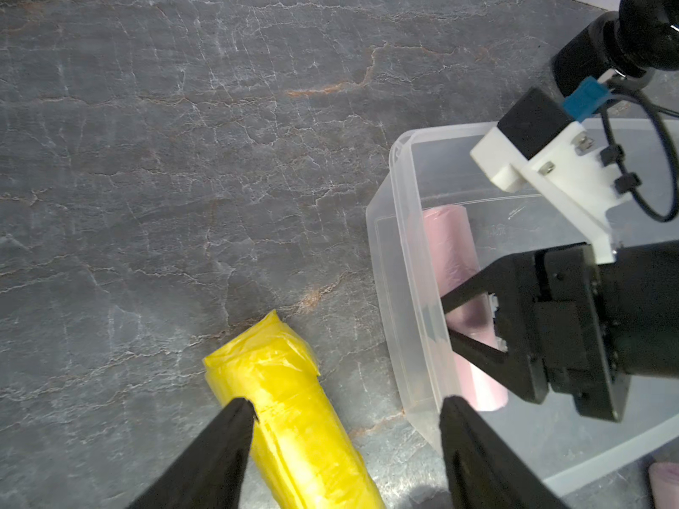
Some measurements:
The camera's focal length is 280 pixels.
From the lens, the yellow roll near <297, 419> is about 165 millimetres away.
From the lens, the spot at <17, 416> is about 169 millimetres away.
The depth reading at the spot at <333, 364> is 220 millimetres.
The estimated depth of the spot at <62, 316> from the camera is 182 millimetres.
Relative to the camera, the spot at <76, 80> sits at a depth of 207 millimetres.
